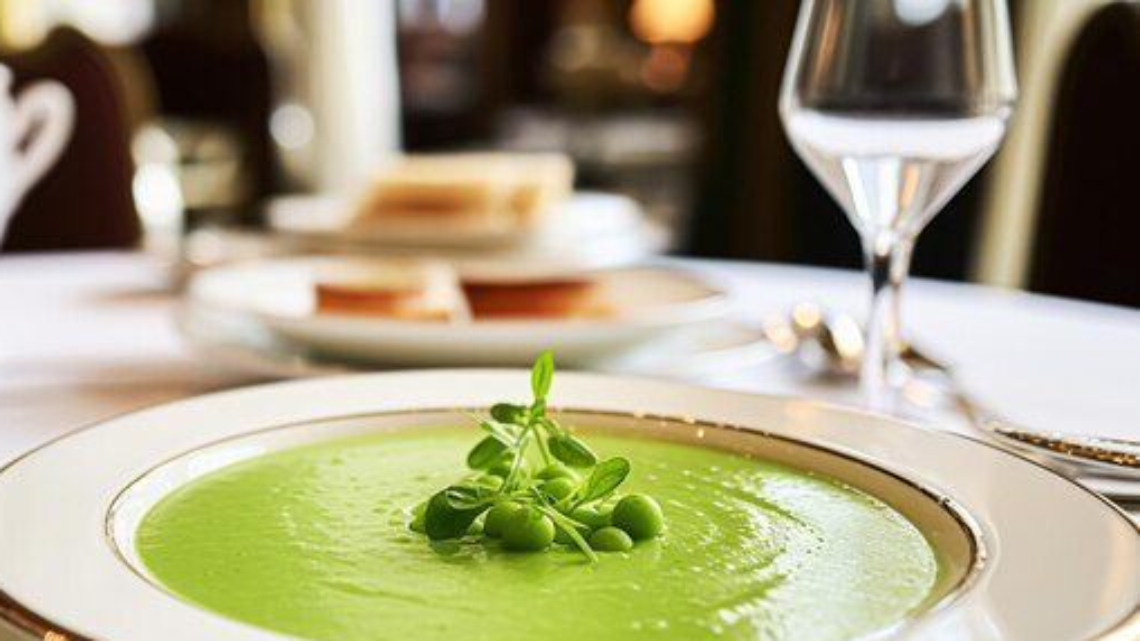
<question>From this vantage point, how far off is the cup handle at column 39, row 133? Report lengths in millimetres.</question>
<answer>722</answer>
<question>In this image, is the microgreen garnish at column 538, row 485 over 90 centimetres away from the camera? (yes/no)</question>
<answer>no</answer>
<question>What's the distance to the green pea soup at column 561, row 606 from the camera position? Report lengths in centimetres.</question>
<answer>40.6</answer>
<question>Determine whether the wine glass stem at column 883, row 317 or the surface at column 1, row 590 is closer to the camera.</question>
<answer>surface at column 1, row 590</answer>
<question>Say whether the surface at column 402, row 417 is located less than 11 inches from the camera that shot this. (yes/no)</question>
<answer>no</answer>
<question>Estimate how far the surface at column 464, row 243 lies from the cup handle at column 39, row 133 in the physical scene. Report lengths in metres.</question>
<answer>0.171</answer>
